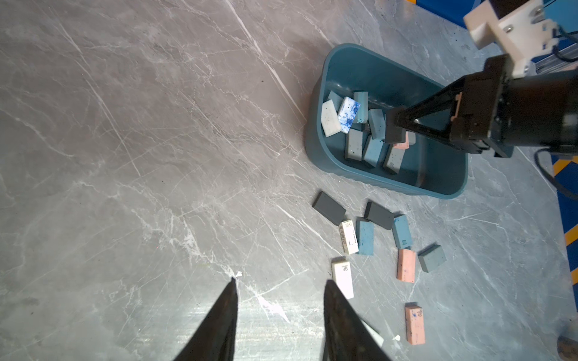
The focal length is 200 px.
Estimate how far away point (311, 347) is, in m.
0.255
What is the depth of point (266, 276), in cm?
25.3
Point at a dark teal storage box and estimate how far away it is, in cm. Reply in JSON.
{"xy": [432, 174], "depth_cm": 33.3}
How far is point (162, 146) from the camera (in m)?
0.241
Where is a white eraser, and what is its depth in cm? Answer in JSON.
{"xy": [346, 226], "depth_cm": 28.3}
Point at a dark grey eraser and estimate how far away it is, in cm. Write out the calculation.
Location: (326, 206)
Endpoints: (316, 198), (343, 219)
Size in pixels = √((343 − 316)² + (219 − 198)²) = 34 px
Real size ≈ 4.8 cm
Depth = focal length × real size ÷ size in pixels = 200 × 4.8 ÷ 34 = 28.2 cm
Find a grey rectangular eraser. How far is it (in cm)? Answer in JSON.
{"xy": [432, 257], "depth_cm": 32.2}
